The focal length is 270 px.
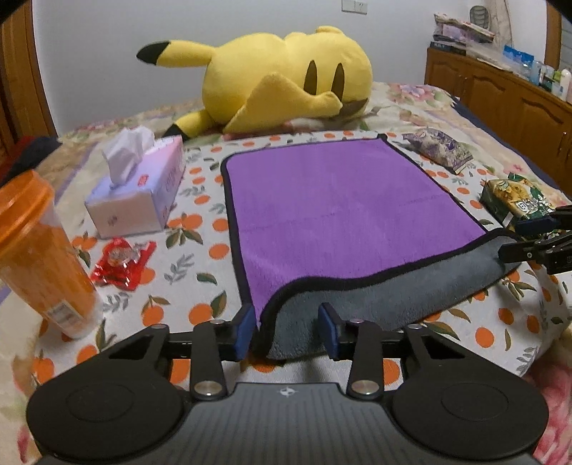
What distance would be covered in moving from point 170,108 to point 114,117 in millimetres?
943

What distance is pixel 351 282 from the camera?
0.659 feet

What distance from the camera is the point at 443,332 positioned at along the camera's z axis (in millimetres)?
181

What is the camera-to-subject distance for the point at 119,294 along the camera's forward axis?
0.210 m

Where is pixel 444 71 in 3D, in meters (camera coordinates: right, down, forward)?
(1.036, -1.171, 1.251)

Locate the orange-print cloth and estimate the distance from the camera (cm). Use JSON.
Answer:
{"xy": [201, 287], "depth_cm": 22.0}

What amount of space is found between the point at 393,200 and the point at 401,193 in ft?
0.077

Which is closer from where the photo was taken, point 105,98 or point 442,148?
point 442,148

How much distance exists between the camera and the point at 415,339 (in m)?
0.084

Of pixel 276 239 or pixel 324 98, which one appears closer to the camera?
pixel 276 239

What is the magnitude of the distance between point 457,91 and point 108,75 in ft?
7.017

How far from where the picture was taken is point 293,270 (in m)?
0.228

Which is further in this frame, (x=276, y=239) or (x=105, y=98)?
(x=105, y=98)

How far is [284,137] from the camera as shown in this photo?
45.5 centimetres

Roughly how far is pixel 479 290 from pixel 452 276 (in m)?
0.044

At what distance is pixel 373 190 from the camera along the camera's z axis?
32.1cm

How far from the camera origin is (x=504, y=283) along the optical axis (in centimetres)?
20.9

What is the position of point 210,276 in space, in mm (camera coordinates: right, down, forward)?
(-69, 26, 228)
